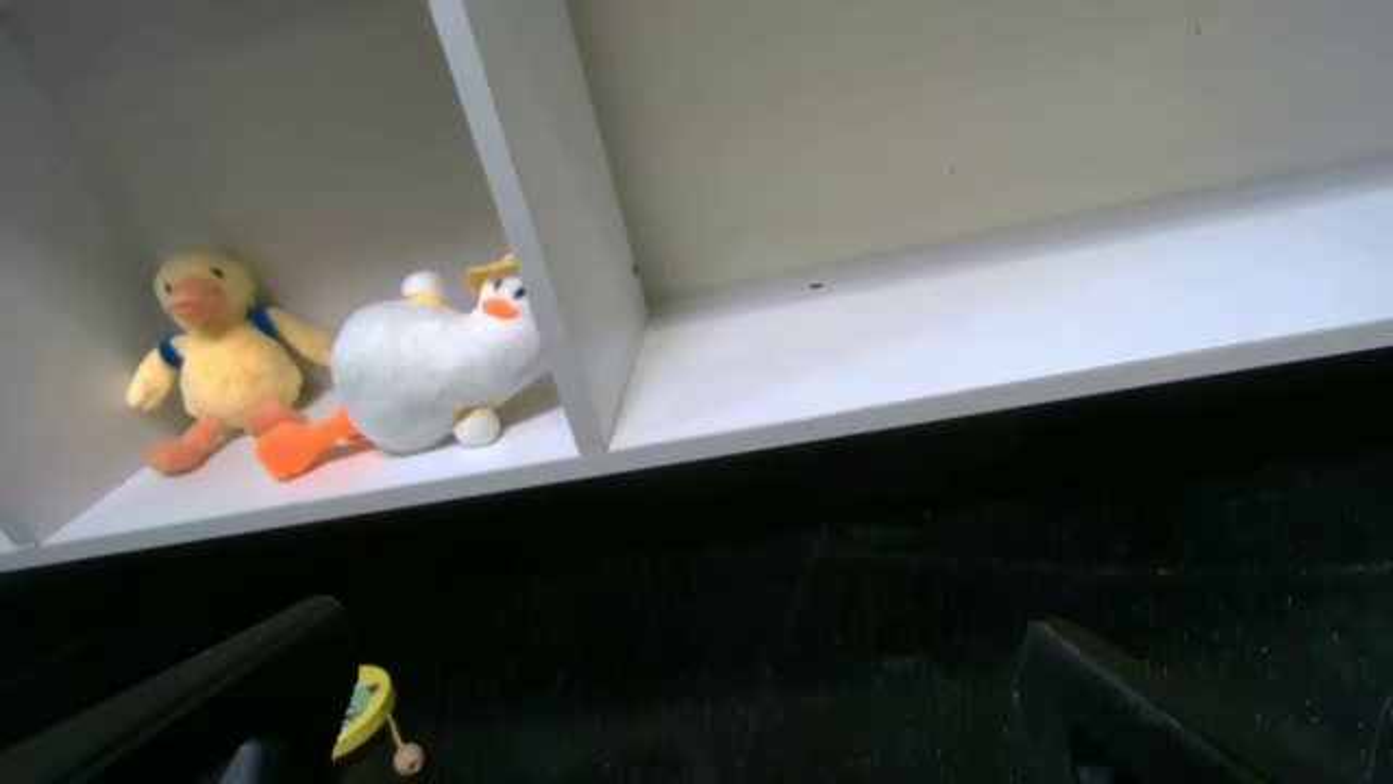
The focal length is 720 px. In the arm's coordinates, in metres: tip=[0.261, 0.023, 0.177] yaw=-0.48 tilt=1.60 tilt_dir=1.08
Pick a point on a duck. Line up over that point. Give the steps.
Duck: pixel (225, 358)
Where the gripper would land: below the image
Offset right in the image ≈ -0.298 m
Offset up in the image ≈ 0.306 m
Image right, in the arm's axes = (cos(yaw), sin(yaw)) = (cos(-0.48), sin(-0.48)) = (0.887, -0.462)
Image up, in the arm's axes = (-sin(yaw), cos(yaw)) = (0.462, 0.887)
Move = offset right × image right + offset up × image up = -0.298 × (0.887, -0.462) + 0.306 × (0.462, 0.887) = (-0.123, 0.409) m
New position = tip + move = (0.261, 0.023) + (-0.123, 0.409) = (0.138, 0.432) m
Length of the move = √((-0.123)² + 0.409²) = 0.427 m
Lined up before moving (within 0.02 m)? 0.427 ≥ 0.02, so no
